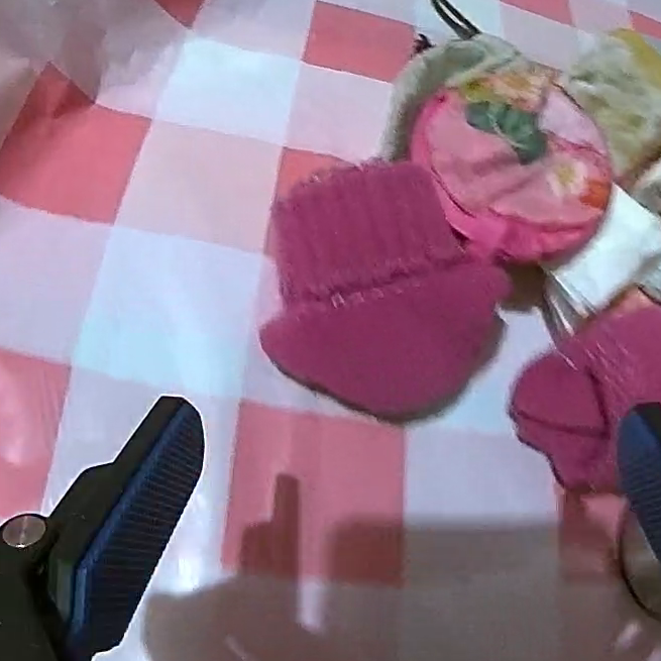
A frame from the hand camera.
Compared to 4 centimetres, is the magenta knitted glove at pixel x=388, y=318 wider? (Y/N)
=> Y.
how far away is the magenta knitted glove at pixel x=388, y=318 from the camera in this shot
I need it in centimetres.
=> Around 17.9 centimetres.
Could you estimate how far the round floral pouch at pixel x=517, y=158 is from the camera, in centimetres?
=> I'd say 20.8 centimetres.
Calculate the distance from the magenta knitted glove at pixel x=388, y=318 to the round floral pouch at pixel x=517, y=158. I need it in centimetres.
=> 7.2 centimetres or so.
